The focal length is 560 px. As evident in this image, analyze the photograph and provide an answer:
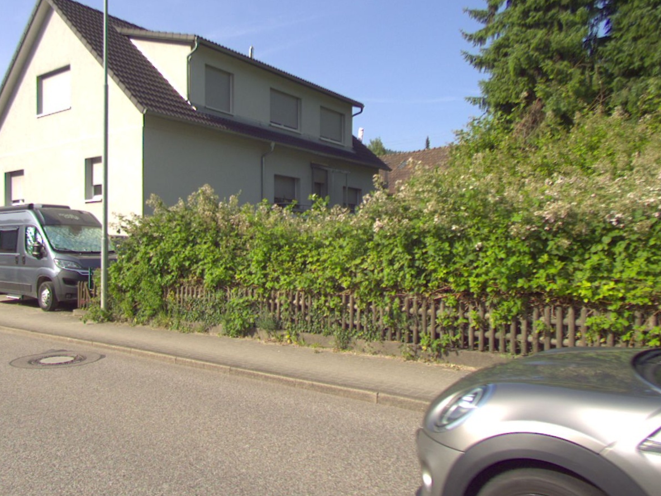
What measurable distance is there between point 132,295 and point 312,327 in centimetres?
410

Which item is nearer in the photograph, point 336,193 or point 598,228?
point 598,228

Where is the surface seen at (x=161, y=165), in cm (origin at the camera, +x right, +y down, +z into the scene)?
(-460, -220, 1473)

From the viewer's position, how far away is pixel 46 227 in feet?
41.0

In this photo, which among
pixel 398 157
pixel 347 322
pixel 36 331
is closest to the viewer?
pixel 347 322

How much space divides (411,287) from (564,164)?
700 centimetres

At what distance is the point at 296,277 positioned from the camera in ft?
26.8

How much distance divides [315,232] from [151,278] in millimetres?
3225

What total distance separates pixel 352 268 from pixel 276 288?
1306 mm

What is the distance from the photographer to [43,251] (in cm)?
1202

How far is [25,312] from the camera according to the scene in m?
12.4

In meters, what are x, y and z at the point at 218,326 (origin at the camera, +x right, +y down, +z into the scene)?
(-1.83, 1.24, 8.92)

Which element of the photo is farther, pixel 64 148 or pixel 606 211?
pixel 64 148

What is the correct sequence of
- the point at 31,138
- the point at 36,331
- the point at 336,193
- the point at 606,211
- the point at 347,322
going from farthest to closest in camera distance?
1. the point at 336,193
2. the point at 31,138
3. the point at 36,331
4. the point at 347,322
5. the point at 606,211

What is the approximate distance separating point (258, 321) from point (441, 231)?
3.12 metres

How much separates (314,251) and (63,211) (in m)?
8.50

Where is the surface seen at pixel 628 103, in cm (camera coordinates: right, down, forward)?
(690, -329, 1425)

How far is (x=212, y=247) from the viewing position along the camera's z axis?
365 inches

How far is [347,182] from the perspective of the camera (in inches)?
921

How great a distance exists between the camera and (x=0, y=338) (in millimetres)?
9340

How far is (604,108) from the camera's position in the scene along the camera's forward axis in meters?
13.1

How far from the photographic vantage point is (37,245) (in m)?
12.0

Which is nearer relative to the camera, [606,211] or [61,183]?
[606,211]
